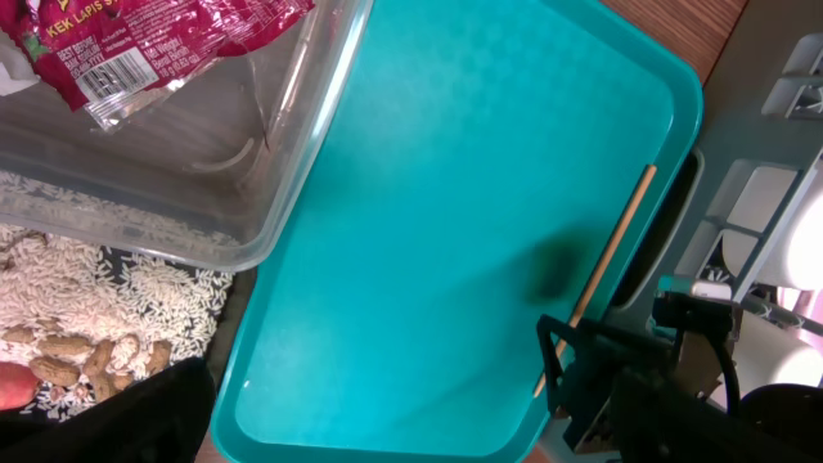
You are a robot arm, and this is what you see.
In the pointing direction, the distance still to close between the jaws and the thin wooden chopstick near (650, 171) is 27.9 cm.
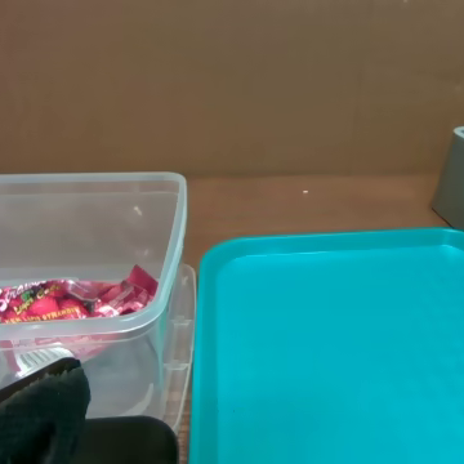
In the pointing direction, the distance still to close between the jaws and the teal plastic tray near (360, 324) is 21.3 cm.
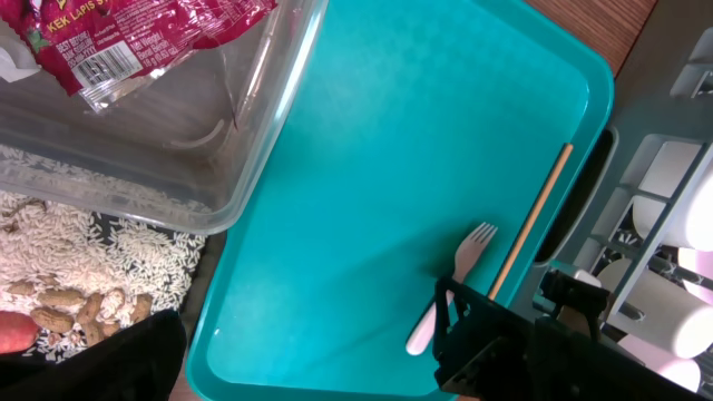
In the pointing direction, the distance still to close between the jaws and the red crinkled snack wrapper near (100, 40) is 14.6 cm.
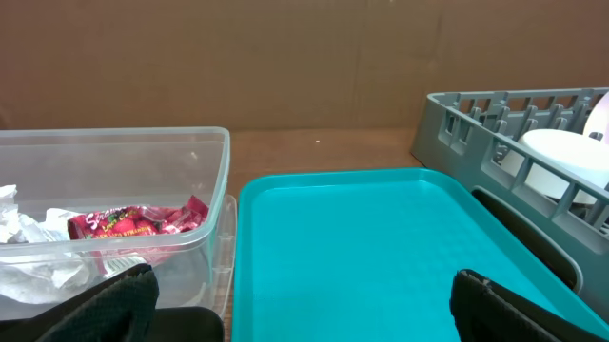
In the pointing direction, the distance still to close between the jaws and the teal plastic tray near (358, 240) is 20.9 cm.
